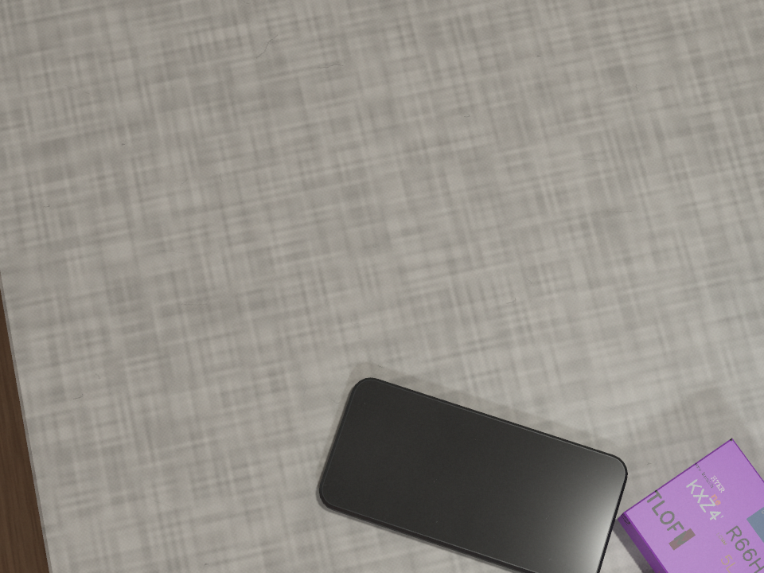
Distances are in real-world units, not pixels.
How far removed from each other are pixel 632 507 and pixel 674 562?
0.034 m

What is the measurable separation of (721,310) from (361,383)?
0.643ft

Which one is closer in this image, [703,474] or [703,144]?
[703,474]

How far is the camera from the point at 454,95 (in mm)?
955

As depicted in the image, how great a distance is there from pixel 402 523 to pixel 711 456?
16.0 cm

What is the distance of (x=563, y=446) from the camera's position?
893 millimetres

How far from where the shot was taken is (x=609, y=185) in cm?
94.0

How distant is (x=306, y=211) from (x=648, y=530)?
24.9 centimetres

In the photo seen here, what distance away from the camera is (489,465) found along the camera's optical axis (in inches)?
35.06

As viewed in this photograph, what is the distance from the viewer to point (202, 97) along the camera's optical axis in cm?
95.5

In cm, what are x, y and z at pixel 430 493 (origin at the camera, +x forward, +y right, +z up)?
(88.7, 2.5, -10.6)

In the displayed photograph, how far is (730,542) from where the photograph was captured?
0.862 m

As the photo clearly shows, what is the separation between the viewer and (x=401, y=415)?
89.8 centimetres

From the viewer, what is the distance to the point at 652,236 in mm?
932

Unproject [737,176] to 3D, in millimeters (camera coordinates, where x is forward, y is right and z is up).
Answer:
(942, 194, 60)

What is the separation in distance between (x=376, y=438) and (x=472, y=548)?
2.96 inches

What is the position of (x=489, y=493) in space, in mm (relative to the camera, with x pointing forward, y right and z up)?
(887, 55, -106)

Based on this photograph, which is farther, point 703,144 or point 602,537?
point 703,144

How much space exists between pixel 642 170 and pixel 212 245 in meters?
0.238

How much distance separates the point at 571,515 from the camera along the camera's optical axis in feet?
2.898
